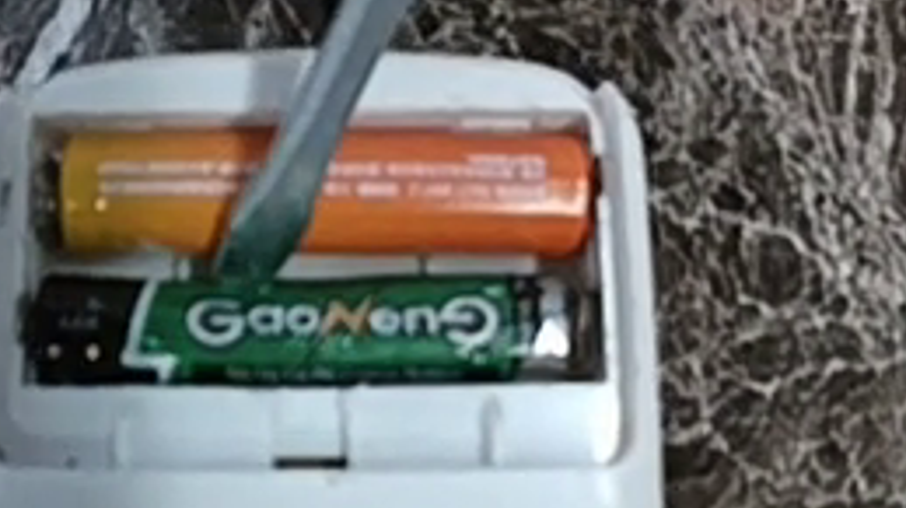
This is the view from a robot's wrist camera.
Question: If every pixel's x is replaced by image width minus x, does the green battery at (x=99, y=331) then sit to the left or right of the orange battery at (x=411, y=190)?
Answer: Right.

Question: To drop the green battery at (x=99, y=331) out of the shot soonest, which way should the camera pan, right or left?
Answer: Right.

